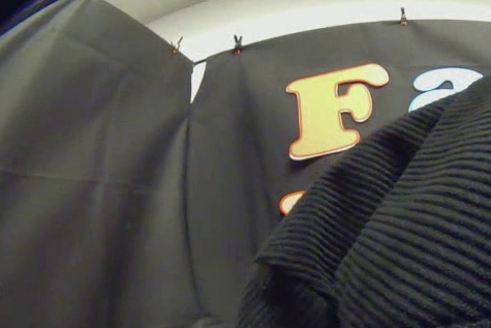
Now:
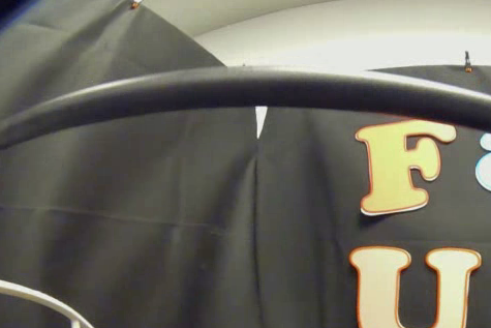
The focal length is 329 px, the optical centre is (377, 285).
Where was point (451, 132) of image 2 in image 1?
[383, 77]
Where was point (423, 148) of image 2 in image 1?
[354, 93]
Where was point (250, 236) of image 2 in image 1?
[181, 197]
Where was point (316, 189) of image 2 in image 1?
[246, 144]
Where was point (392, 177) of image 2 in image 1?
[322, 122]
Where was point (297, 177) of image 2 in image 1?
[227, 135]
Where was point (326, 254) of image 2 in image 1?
[257, 208]
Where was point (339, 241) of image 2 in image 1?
[270, 193]
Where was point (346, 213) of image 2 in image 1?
[277, 164]
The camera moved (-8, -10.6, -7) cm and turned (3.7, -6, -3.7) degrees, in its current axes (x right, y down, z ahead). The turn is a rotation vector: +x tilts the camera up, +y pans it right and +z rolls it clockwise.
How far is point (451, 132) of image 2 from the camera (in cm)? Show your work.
Same point in image 1: (383, 77)
Lens distortion: too large to triangulate
Estimated depth ≈ 89.7 cm
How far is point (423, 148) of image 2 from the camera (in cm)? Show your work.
Same point in image 1: (354, 93)
Lens distortion: too large to triangulate
Estimated depth ≈ 91.8 cm
